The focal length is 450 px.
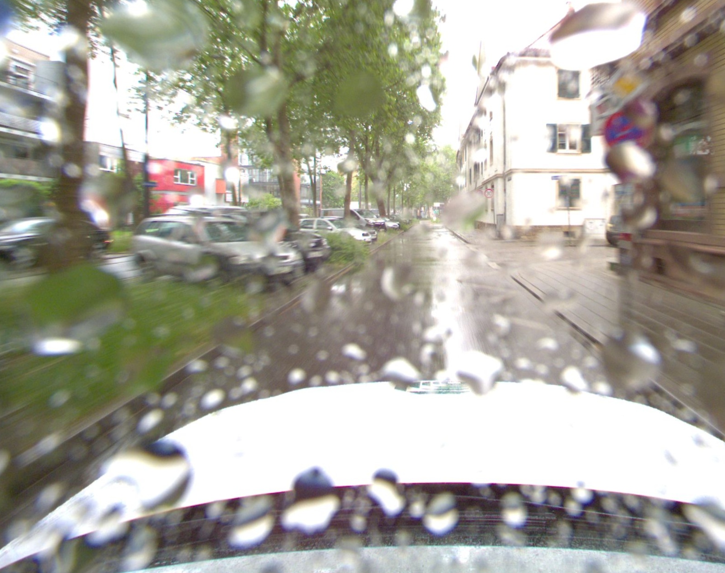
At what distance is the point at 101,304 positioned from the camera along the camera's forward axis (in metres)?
7.06

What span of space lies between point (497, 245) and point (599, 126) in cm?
1655

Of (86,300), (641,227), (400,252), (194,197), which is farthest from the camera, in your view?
(194,197)

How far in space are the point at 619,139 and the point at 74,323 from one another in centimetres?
697

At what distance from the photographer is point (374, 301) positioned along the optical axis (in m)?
8.01

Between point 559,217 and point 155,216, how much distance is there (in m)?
19.5

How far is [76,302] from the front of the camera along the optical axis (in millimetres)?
6289

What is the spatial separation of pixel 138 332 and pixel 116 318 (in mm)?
906

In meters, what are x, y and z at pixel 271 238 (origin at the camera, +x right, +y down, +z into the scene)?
(-2.01, -1.14, 10.49)

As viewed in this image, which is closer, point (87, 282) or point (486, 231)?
point (87, 282)

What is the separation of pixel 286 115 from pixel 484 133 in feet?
65.0

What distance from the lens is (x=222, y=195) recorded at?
59.1 m

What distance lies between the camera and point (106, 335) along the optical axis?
5149 millimetres

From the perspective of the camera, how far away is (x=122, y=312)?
5.46 m

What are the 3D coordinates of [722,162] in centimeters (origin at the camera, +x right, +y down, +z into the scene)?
(527, -175, 566)

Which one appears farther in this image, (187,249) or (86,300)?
(187,249)

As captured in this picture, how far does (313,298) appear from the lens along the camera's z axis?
8579 millimetres

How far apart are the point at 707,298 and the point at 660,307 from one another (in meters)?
0.94

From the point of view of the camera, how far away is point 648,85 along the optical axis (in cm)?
487

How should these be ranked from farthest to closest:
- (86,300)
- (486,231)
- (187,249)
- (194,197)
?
(194,197)
(486,231)
(187,249)
(86,300)

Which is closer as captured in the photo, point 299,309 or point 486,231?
point 299,309

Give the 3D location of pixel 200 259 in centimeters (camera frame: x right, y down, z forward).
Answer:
(-305, -58, 916)

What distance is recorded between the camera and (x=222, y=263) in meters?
8.71
